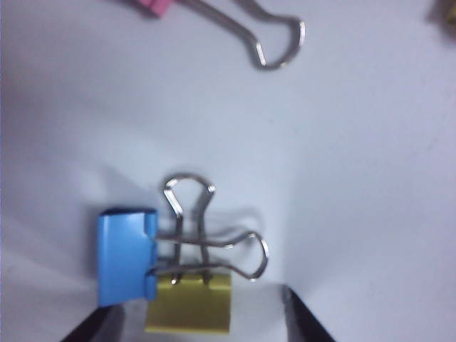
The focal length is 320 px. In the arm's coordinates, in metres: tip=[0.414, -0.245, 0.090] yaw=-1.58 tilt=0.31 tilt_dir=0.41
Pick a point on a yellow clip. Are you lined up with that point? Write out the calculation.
Yellow clip: pixel (188, 306)
Spot straight below the gripper: (202, 300)
Error right in the picture ≈ -0.005 m
Error up in the picture ≈ -0.003 m
Picture right, in the arm's axes = (cos(yaw), sin(yaw)) = (cos(-1.58), sin(-1.58)) = (-0.009, -1.000)
Picture up, in the arm's axes = (-sin(yaw), cos(yaw)) = (1.000, -0.009)
Move = error right · picture right + error up · picture up = -0.005 · (-0.009, -1.000) + (-0.003) · (1.000, -0.009) = (-0.003, 0.005) m
Goal = tip + move = (0.414, -0.245) + (-0.003, 0.005) = (0.411, -0.240) m
Length of the move = √((-0.003)² + 0.005²) = 0.006 m
Lined up (within 0.02 m)? 0.006 < 0.02, so yes
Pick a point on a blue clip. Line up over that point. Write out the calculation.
Blue clip: pixel (128, 256)
Spot straight below the gripper: (202, 300)
Error right in the picture ≈ -0.021 m
Error up in the picture ≈ 0.014 m
Picture right, in the arm's axes = (cos(yaw), sin(yaw)) = (cos(-1.58), sin(-1.58)) = (-0.009, -1.000)
Picture up, in the arm's axes = (-sin(yaw), cos(yaw)) = (1.000, -0.009)
Move = error right · picture right + error up · picture up = -0.021 · (-0.009, -1.000) + 0.014 · (1.000, -0.009) = (0.014, 0.021) m
Goal = tip + move = (0.414, -0.245) + (0.014, 0.021) = (0.428, -0.224) m
Length of the move = √(0.014² + 0.021²) = 0.025 m
Lined up before the move (within 0.02 m)? 0.025 ≥ 0.02, so no
